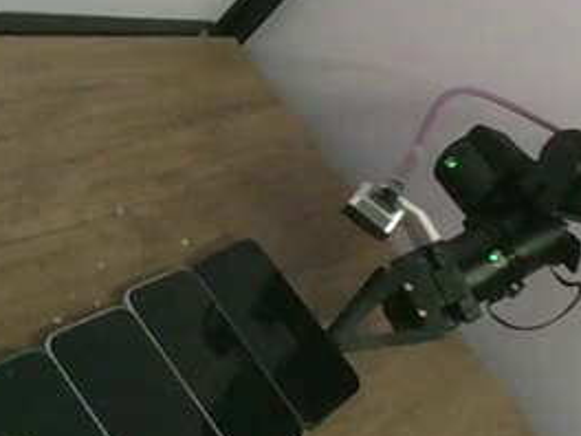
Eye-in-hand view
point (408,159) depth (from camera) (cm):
90.5
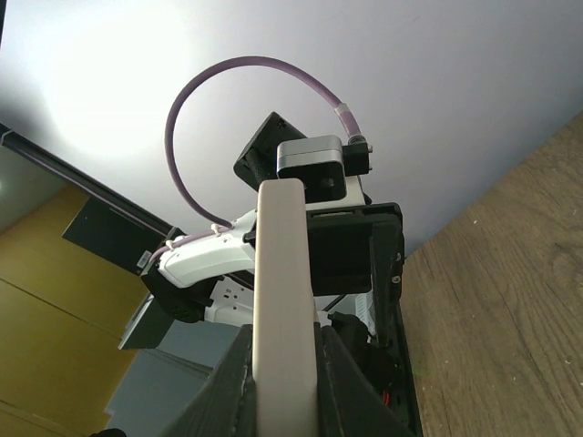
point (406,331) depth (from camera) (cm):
63.8
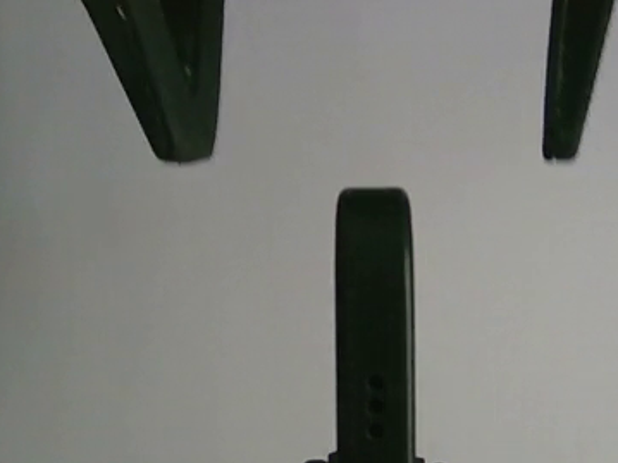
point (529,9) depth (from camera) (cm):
58.8
